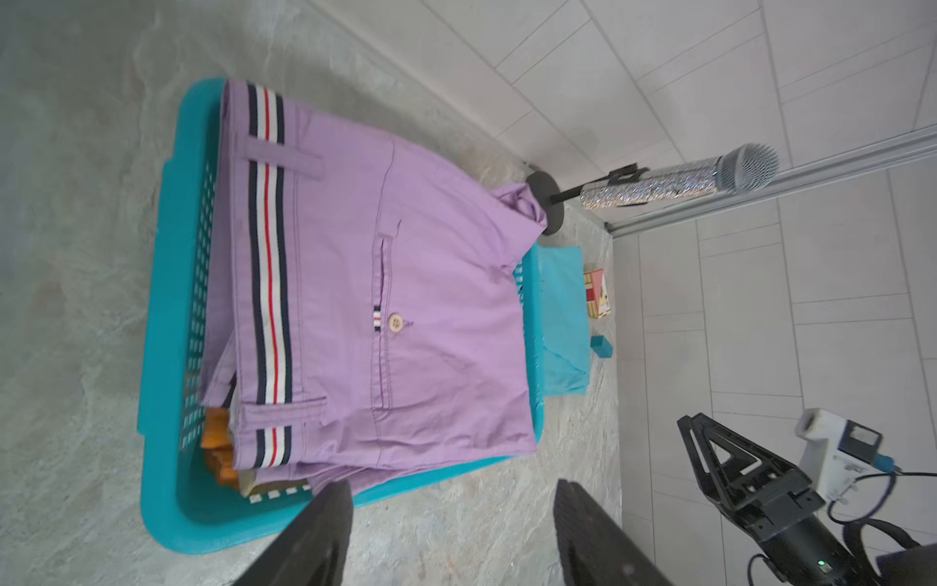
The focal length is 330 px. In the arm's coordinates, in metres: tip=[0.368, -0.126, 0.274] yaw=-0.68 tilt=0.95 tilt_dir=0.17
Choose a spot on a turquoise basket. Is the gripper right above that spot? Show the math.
Turquoise basket: pixel (200, 517)
Going straight down, the gripper lands at: (301, 421)
Gap right in the picture ≈ -0.043 m
Gap up in the picture ≈ -0.044 m
Picture right, in the arm's axes = (cos(yaw), sin(yaw)) = (cos(-0.68), sin(-0.68)) = (0.778, -0.629)
Picture up, in the arm's axes = (-sin(yaw), cos(yaw)) = (0.629, 0.778)
Move = gap right × picture right + gap up × picture up = -0.043 × (0.778, -0.629) + (-0.044) × (0.629, 0.778) = (-0.061, -0.007) m
New position = tip + move = (0.368, -0.126) + (-0.061, -0.007) = (0.307, -0.133) m
Distance to move = √((-0.061)² + (-0.007)²) = 0.061 m
Lined up (within 0.02 m)? 0.061 ≥ 0.02, so no
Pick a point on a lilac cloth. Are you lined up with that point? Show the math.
Lilac cloth: pixel (359, 235)
Going straight down, the gripper lands at: (301, 421)
Gap right in the picture ≈ 0.033 m
Gap up in the picture ≈ 0.123 m
Picture right, in the arm's axes = (cos(yaw), sin(yaw)) = (cos(-0.68), sin(-0.68)) = (0.778, -0.629)
Picture up, in the arm's axes = (-sin(yaw), cos(yaw)) = (0.629, 0.778)
Move = gap right × picture right + gap up × picture up = 0.033 × (0.778, -0.629) + 0.123 × (0.629, 0.778) = (0.103, 0.075) m
New position = tip + move = (0.368, -0.126) + (0.103, 0.075) = (0.471, -0.051) m
Distance to move = √(0.103² + 0.075²) = 0.127 m
Lined up (within 0.02 m)? 0.127 ≥ 0.02, so no
